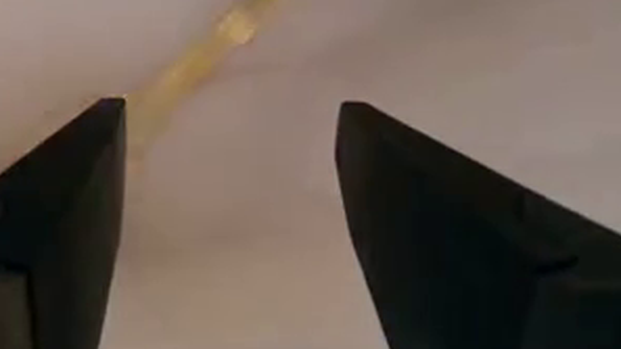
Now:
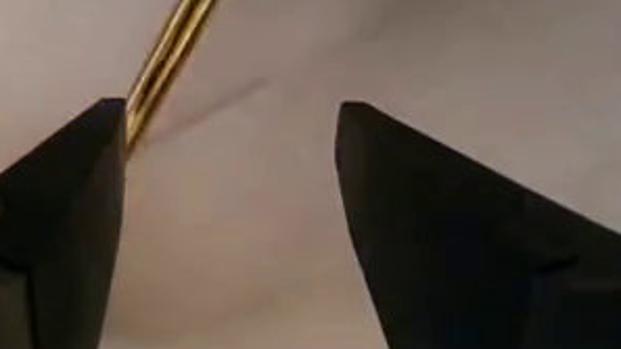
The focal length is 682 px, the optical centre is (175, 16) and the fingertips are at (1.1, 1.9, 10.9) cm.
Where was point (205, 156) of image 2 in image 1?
[217, 114]
